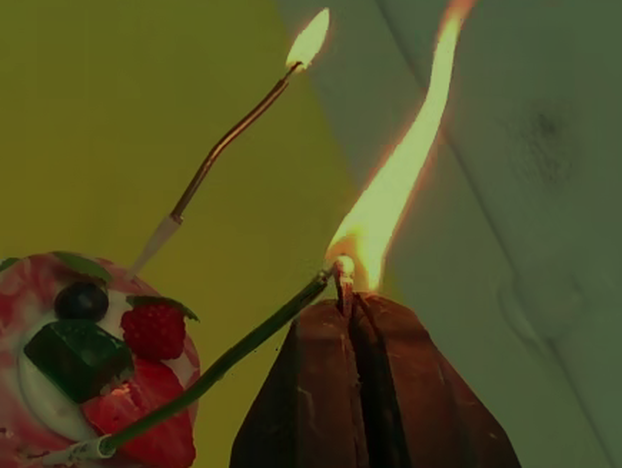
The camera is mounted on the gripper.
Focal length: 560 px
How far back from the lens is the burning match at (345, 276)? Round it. 4 in
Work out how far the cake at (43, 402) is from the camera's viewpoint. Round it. 6 in
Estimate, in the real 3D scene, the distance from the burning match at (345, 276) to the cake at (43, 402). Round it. 4 in
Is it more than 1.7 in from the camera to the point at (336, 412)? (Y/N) Y
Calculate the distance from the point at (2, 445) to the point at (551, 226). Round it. 25 in
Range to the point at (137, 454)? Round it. 6 in
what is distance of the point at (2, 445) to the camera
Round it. 5 in
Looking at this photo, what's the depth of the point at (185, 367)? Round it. 7 in
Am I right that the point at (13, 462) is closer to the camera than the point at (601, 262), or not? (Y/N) Y
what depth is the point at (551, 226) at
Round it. 26 in
